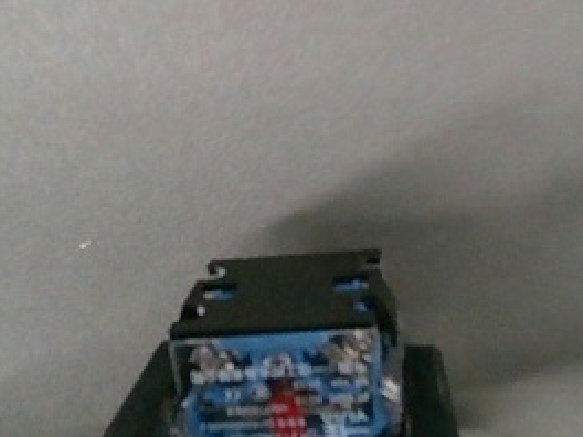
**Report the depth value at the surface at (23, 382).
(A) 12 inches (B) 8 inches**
(B) 8 inches

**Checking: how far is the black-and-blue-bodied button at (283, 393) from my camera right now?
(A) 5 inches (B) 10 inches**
(A) 5 inches

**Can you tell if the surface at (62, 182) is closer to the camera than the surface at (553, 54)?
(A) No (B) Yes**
(A) No

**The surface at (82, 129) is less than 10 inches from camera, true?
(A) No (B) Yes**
(B) Yes

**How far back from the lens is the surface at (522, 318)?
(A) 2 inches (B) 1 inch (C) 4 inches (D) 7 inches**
(D) 7 inches

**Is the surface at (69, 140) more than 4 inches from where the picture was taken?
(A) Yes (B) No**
(A) Yes

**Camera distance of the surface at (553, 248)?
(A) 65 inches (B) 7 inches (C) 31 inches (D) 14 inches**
(B) 7 inches

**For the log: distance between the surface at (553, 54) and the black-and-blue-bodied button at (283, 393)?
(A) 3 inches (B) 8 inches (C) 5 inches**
(A) 3 inches

